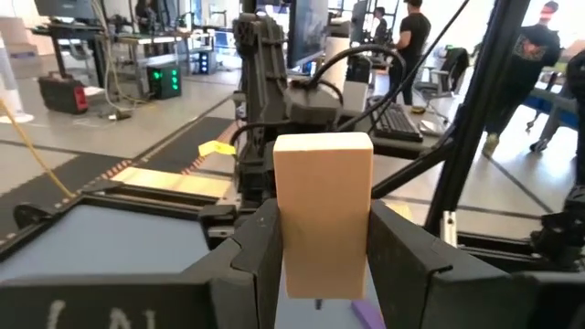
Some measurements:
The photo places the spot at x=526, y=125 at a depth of 3.97 metres.
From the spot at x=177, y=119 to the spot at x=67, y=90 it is 1.26 metres.
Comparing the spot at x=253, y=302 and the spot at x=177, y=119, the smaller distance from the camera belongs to the spot at x=253, y=302.
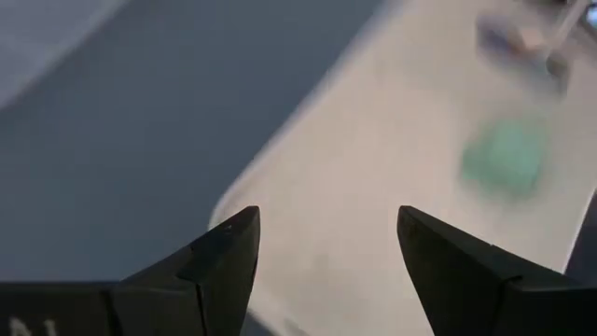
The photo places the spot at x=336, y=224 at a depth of 0.20 metres.
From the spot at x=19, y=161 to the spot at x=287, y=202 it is 0.14 metres.
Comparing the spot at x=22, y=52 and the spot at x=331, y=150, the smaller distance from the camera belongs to the spot at x=22, y=52.
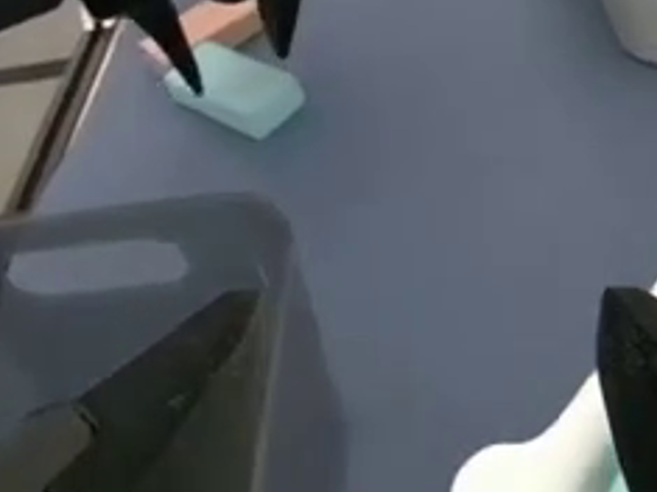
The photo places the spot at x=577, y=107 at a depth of 0.34 metres.
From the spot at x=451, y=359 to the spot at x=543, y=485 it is 0.09 metres.
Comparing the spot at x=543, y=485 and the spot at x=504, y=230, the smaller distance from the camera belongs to the spot at x=543, y=485.
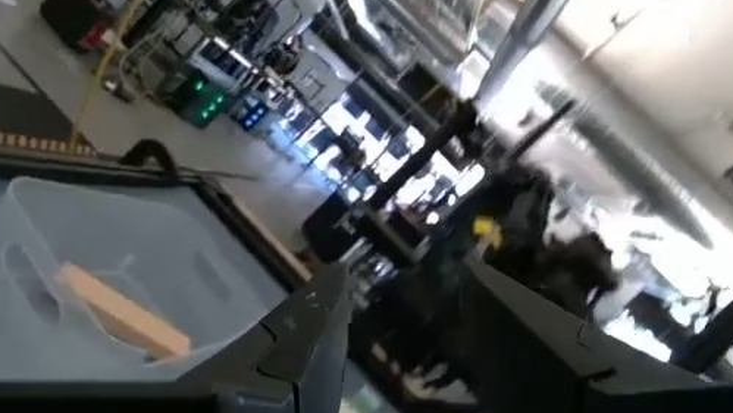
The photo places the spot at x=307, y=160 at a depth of 4.99 metres.
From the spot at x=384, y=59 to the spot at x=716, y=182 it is 3.10 metres.
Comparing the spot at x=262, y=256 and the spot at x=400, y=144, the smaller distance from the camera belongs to the spot at x=262, y=256.
